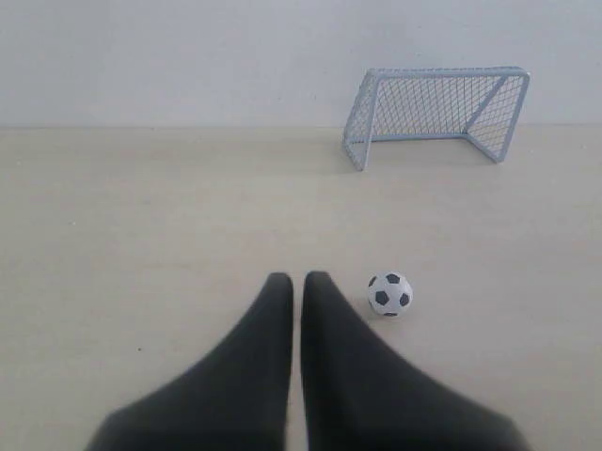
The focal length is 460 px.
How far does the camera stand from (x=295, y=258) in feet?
1.413

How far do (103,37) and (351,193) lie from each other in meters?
0.368

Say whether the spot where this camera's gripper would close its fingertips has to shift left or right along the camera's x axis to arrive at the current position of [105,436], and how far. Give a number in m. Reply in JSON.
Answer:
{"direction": "left", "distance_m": 0.023}

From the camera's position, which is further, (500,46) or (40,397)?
(500,46)

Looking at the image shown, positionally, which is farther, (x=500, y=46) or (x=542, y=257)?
(x=500, y=46)

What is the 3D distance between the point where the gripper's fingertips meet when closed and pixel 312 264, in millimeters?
305

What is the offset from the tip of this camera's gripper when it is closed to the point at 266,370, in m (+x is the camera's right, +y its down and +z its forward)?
(-0.007, -0.007, -0.049)

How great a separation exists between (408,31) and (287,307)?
61.3cm

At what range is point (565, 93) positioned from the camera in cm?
72.1

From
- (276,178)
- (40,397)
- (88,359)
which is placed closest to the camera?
(40,397)

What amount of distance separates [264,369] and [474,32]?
26.72 inches

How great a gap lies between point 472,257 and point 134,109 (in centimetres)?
48.2

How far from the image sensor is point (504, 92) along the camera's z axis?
2.109 feet

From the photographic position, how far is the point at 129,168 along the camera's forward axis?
0.564 meters

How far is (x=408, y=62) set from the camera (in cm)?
65.9

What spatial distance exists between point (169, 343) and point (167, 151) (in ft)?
1.078

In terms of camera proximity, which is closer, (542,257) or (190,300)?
(190,300)

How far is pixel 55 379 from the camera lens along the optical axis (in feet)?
1.019

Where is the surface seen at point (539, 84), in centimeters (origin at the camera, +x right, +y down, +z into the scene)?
(36.3, -18.2, 70.7)

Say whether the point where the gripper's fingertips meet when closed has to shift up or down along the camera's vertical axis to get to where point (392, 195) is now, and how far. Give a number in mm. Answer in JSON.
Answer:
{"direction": "up", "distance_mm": 42}

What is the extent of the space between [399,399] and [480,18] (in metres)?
0.679

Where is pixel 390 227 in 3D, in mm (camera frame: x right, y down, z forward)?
(95, 24, 482)

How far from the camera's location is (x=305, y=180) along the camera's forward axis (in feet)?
1.837

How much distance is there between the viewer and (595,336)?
1.198ft

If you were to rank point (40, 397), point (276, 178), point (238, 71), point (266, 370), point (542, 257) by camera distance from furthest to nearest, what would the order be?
point (238, 71) → point (276, 178) → point (542, 257) → point (40, 397) → point (266, 370)

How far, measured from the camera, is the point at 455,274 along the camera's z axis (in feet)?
1.382

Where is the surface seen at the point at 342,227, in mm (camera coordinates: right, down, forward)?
(45, 24, 478)
